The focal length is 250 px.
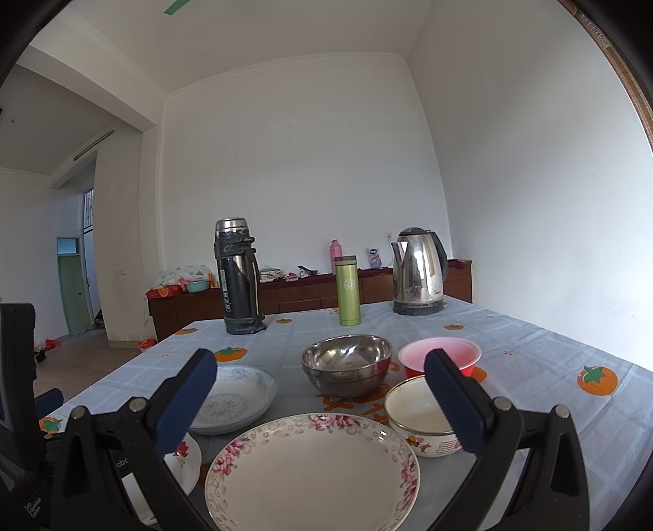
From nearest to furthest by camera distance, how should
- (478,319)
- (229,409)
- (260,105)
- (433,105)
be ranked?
1. (229,409)
2. (478,319)
3. (433,105)
4. (260,105)

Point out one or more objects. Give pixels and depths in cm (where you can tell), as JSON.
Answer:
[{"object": "steel bowl", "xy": [347, 368]}, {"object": "white enamel bowl", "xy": [420, 413], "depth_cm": 23.6}, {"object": "pink-flowered plate", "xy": [312, 470], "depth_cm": 18.2}, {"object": "blue-patterned plate", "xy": [233, 396], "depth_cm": 33.2}, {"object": "red bowl", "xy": [460, 352], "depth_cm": 31.5}]

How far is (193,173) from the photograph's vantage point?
2721mm

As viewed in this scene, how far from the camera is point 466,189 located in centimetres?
216.1

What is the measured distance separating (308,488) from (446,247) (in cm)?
301.7

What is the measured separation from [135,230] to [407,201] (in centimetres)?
358.8

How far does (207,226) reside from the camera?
9.114ft

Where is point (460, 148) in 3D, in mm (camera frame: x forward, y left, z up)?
(2055, -1482, 1379)

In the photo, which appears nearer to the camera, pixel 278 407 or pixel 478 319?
pixel 278 407

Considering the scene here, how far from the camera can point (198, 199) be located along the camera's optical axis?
2750 millimetres

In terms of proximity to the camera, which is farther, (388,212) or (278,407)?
(388,212)

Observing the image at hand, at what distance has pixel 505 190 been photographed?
1567 mm

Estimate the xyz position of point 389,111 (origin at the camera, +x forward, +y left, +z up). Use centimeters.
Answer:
(256.8, -89.7, 213.0)

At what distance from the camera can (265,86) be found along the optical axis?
8.495ft

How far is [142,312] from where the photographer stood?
2.853 meters

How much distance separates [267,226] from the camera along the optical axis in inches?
108.38

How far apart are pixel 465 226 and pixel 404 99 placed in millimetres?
1868

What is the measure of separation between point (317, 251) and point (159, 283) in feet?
6.145
